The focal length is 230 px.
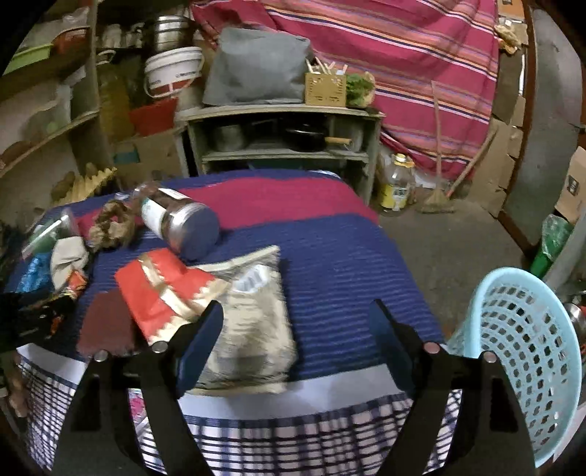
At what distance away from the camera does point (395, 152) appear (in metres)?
1.163

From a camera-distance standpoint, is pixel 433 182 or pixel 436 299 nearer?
pixel 436 299

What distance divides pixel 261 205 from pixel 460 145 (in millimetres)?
1503

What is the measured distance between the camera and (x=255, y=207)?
0.277 meters

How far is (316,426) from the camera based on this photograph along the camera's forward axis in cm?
10.6

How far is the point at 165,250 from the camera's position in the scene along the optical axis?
194 mm

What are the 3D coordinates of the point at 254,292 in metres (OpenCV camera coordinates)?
(-0.030, 0.039, 0.166)

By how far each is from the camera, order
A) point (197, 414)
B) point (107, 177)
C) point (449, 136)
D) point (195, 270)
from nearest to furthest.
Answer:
1. point (197, 414)
2. point (195, 270)
3. point (107, 177)
4. point (449, 136)

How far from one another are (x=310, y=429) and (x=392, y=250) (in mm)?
186

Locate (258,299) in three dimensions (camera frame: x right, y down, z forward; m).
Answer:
(-0.026, 0.043, 0.160)

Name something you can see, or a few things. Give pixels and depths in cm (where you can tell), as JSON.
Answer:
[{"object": "pale crinkled bag", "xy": [253, 330], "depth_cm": 14.1}, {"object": "light-blue basket", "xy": [527, 352]}]

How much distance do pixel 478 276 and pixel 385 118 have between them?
97.2 cm

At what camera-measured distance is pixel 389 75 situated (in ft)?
2.928

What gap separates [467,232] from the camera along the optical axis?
41.46 inches

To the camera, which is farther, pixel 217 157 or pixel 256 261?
pixel 217 157

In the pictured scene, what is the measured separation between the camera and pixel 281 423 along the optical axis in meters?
0.109

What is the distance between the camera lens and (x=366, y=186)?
0.915 metres

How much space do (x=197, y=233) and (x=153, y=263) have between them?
0.054 metres
